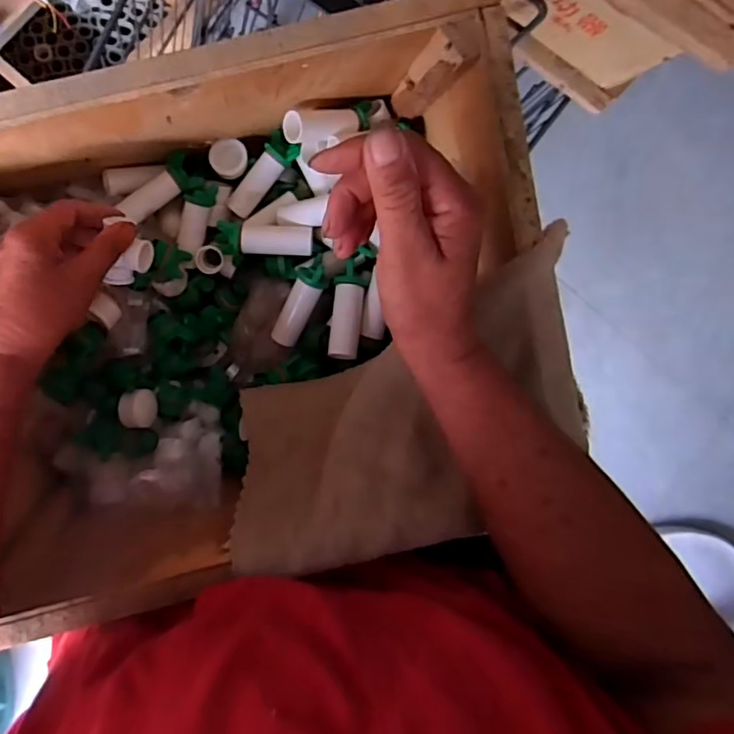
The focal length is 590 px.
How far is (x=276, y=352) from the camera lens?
0.49 metres

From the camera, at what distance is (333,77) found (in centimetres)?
36.8

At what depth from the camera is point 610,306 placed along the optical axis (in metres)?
1.56

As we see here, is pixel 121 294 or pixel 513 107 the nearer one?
pixel 513 107

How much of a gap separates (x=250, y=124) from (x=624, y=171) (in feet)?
4.95

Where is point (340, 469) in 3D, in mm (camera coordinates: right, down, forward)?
(-19, 62, 372)

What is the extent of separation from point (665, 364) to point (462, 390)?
1470 mm

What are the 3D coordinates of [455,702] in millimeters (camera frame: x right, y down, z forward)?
(34, 136, 264)

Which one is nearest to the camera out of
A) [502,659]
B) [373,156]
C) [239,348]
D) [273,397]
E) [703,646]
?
[373,156]

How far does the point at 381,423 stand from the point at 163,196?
0.25 metres

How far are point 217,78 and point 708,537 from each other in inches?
64.71

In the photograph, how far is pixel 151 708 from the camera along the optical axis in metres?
0.25

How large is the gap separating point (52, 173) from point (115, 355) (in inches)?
6.27

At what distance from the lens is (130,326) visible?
18.26 inches

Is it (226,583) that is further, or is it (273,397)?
(273,397)

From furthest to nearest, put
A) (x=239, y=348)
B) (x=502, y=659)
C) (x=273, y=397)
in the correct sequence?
(x=239, y=348) > (x=273, y=397) > (x=502, y=659)

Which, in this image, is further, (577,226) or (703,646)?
(577,226)

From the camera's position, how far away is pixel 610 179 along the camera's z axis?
5.402 feet

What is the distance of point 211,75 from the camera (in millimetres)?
308

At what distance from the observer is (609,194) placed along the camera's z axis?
164.2 centimetres

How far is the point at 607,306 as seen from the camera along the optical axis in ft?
5.13

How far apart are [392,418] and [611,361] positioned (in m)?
1.33

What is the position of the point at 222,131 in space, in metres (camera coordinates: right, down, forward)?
(-0.113, -0.185, 0.429)
